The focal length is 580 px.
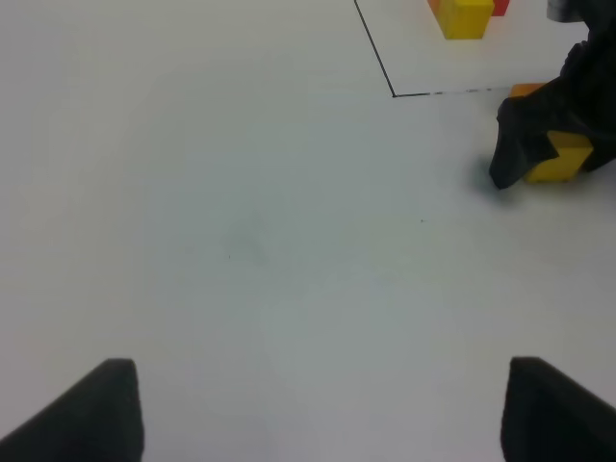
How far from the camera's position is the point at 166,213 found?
1.427ft

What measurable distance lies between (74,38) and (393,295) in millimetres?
385

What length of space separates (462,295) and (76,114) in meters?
0.343

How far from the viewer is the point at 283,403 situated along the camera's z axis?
1.160 feet

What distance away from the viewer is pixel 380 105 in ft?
1.742

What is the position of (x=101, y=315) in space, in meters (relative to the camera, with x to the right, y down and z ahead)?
(-0.137, 0.052, 0.379)

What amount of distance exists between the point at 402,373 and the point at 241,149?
22.5 centimetres

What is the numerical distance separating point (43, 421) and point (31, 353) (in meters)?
0.293

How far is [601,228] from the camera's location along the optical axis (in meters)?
0.463

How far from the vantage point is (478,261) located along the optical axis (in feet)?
1.421

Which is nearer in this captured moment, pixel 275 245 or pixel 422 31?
pixel 275 245

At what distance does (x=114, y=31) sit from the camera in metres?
0.562

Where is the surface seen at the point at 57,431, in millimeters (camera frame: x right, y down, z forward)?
(-41, 32, 96)

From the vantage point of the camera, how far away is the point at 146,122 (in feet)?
1.610

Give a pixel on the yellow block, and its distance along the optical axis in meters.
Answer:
[563, 159], 0.462 meters

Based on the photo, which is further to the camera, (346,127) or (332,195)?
(346,127)

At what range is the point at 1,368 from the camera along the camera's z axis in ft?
1.155

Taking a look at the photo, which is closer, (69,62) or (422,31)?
(69,62)
